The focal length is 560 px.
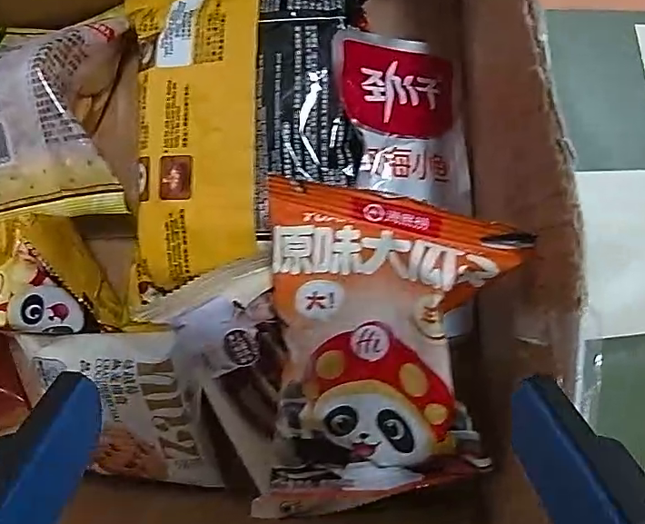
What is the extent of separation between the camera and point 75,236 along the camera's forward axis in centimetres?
21.8

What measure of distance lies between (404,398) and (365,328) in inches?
0.93

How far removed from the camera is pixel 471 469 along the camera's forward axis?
17.1cm

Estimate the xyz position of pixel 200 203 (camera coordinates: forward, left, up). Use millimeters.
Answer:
(201, 44, 21)

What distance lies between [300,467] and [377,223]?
8.5 centimetres

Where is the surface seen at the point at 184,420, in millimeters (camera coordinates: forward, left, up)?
(208, 53, -62)

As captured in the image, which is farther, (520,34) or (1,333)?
(1,333)

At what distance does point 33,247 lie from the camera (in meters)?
0.187

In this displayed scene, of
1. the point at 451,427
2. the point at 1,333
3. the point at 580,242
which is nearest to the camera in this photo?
the point at 580,242

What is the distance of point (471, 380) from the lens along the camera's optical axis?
21.3 centimetres

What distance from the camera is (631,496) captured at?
0.072 m

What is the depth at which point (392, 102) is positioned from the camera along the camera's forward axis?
200mm

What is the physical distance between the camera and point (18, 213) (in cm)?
21.4

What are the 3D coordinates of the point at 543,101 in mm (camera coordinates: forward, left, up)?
(124, -54, 38)

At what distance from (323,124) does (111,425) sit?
0.145 m

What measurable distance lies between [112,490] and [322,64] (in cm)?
19.7

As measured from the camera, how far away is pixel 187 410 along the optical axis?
0.206 m

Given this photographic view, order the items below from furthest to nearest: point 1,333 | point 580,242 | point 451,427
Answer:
point 1,333 > point 451,427 > point 580,242

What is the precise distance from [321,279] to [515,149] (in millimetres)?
68

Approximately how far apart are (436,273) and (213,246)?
0.089 meters

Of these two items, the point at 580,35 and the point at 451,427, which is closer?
the point at 451,427

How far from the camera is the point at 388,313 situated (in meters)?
0.154

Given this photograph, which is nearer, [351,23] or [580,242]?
[580,242]
